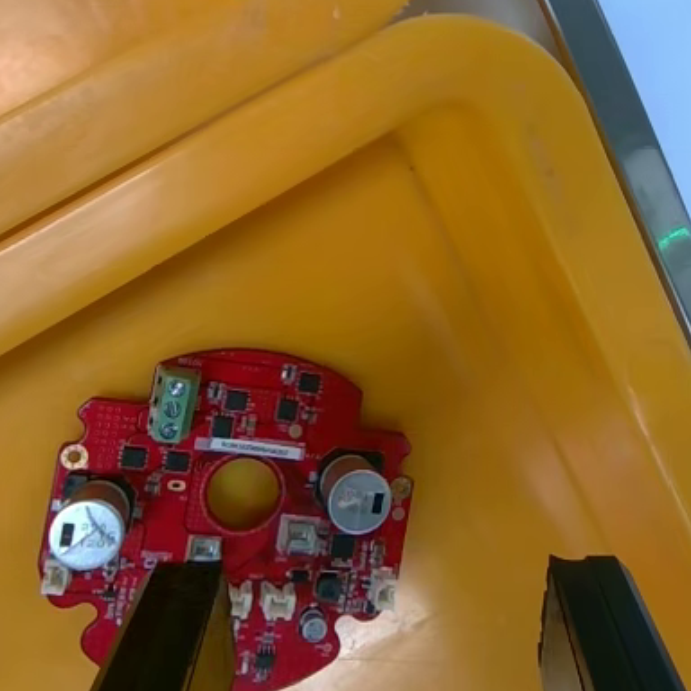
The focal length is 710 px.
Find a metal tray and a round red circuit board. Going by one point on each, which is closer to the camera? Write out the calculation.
Metal tray: at (600, 67), depth ≈ 16.3 cm
Round red circuit board: at (231, 508), depth ≈ 18.4 cm
Compare the depths: 16.3 < 18.4
Answer: metal tray
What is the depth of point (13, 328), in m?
0.110
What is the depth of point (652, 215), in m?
0.173
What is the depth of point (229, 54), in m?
0.109
